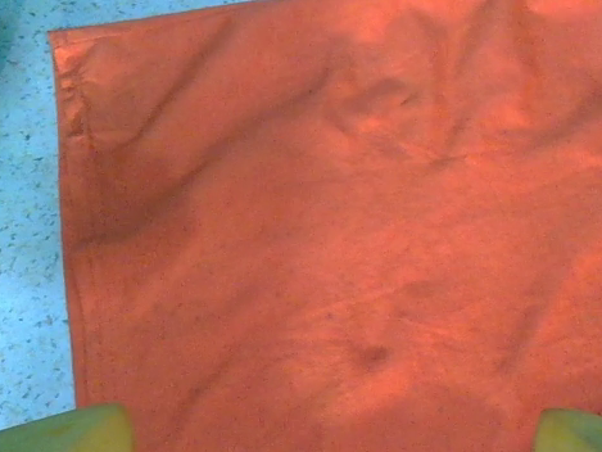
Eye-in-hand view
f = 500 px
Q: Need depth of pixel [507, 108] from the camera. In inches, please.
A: 12.9 in.
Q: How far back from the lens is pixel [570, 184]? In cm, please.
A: 31.1 cm.
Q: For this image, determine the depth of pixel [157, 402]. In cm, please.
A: 26.4 cm.
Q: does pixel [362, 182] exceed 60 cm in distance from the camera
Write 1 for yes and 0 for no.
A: 0
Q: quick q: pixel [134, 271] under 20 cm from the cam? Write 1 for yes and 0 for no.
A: 0
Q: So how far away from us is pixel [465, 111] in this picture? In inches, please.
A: 12.8 in.
